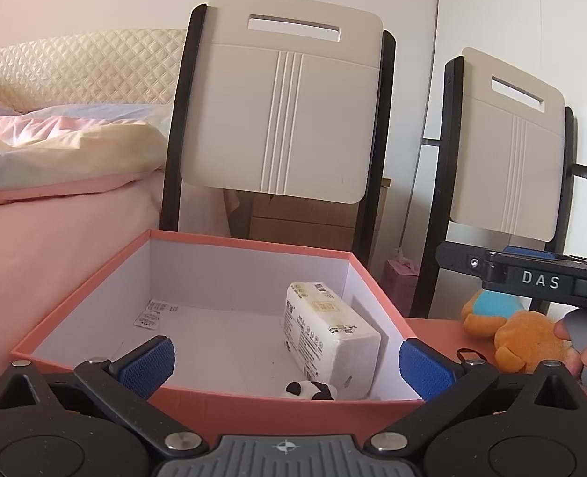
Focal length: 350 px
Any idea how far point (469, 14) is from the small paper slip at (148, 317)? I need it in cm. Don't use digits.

One hundred thirty-four centimetres

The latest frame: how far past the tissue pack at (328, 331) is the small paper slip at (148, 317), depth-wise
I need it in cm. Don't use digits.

Twelve centimetres

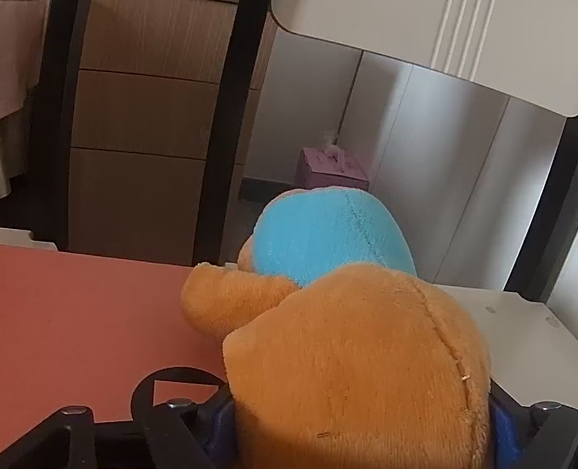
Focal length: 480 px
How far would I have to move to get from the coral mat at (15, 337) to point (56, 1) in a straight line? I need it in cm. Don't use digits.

Twenty-two centimetres

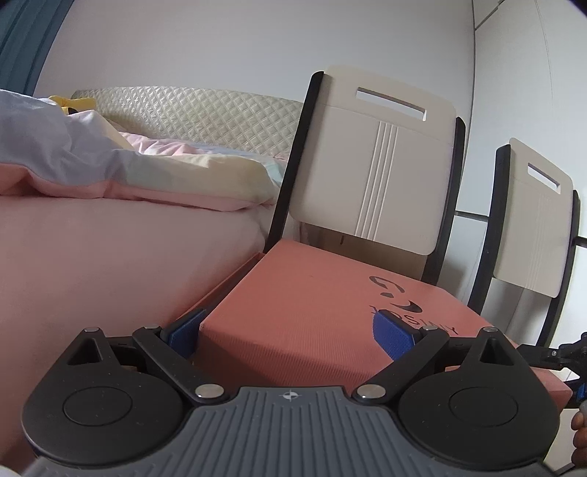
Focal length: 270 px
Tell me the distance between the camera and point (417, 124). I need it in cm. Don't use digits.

Forty-five centimetres

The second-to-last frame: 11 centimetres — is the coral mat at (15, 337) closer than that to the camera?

No

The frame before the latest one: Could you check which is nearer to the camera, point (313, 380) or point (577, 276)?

Point (313, 380)

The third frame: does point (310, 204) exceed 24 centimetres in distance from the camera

Yes

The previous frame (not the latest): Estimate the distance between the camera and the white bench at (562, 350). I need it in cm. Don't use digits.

Thirty-five centimetres

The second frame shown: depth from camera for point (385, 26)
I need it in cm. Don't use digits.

Thirty-one centimetres

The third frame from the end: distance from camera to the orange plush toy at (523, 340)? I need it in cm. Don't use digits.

Thirty-four centimetres

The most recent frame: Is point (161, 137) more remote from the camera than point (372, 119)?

Yes

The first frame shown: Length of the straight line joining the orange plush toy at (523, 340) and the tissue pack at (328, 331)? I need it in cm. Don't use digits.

Twenty-four centimetres

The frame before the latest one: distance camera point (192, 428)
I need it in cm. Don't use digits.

Ten centimetres

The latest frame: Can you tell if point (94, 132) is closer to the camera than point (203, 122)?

Yes

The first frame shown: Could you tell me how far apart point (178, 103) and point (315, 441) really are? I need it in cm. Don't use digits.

Fifty-one centimetres

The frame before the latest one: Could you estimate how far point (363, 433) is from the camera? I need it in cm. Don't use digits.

Ten centimetres

